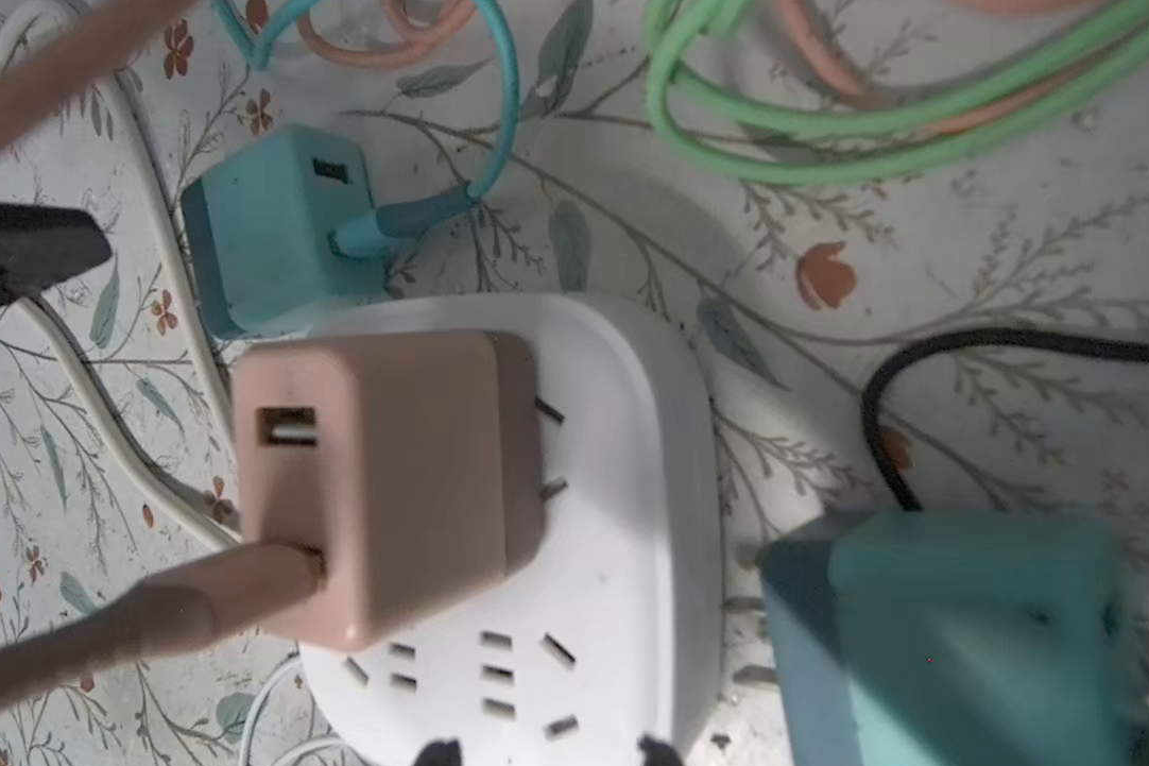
What should the robot do to move the plug @ column 383, row 427 to where the white rounded plastic socket block @ column 575, row 662 is? Give the distances along the camera's left/right, up/down and forward/back.
a: 3 centimetres to the right, 4 centimetres up, 4 centimetres forward
b: 3 centimetres to the right, 4 centimetres down, 4 centimetres forward
c: 3 centimetres to the left, 4 centimetres up, 4 centimetres forward
d: 3 centimetres to the left, 4 centimetres down, 4 centimetres forward
b
width of the plug less than 9 centimetres?
a: No
b: Yes
b
